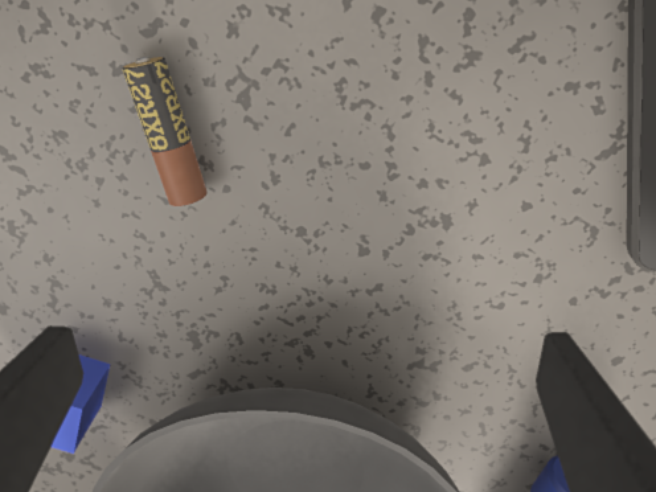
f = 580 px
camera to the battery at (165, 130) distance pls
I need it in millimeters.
Estimated at 194 mm.

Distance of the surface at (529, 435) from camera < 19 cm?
No.

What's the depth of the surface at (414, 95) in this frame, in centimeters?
It's 19.5 cm away.

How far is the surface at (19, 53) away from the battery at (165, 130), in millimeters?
Around 59 mm.

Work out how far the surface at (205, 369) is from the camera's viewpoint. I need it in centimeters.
The surface at (205, 369) sits about 26.2 cm away.

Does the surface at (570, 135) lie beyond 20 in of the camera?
No.

